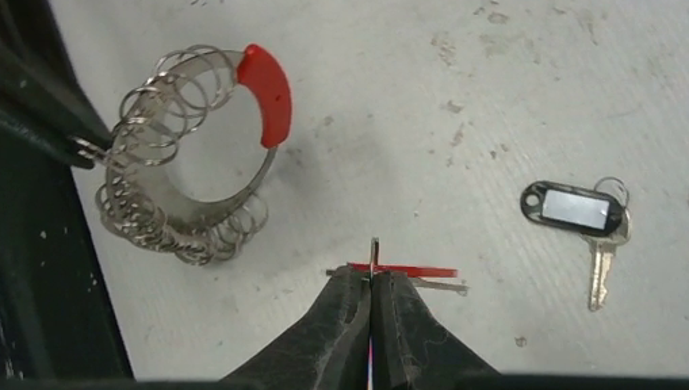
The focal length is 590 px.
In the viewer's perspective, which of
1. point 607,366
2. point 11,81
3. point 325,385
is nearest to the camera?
point 325,385

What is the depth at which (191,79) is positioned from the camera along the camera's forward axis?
0.212 m

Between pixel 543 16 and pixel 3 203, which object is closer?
pixel 543 16

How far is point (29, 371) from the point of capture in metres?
0.333

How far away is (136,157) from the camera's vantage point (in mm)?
216

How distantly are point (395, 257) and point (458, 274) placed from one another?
1.29 inches

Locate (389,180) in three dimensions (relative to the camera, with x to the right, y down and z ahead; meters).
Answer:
(0.024, -0.007, 0.310)

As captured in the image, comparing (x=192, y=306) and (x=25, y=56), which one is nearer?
(x=25, y=56)

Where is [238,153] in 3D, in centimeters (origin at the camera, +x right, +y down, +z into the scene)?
(-5.8, -2.3, 33.4)

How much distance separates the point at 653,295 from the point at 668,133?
0.266ft

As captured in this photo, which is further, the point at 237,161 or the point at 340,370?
the point at 237,161

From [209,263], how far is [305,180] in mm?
69

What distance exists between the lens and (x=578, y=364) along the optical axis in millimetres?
268

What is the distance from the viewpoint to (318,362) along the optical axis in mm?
85

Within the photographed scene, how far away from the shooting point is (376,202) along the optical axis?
1.014 ft

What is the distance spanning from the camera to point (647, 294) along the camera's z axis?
0.268m

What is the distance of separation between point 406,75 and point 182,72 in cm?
14.4

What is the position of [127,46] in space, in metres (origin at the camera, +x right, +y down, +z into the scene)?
(-0.131, -0.090, 0.368)

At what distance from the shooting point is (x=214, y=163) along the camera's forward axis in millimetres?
336

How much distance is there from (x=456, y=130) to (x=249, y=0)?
5.84 inches

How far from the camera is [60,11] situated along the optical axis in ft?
1.266

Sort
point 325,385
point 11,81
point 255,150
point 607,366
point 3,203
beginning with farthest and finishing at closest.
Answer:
point 3,203, point 255,150, point 607,366, point 11,81, point 325,385

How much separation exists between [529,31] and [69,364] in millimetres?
309
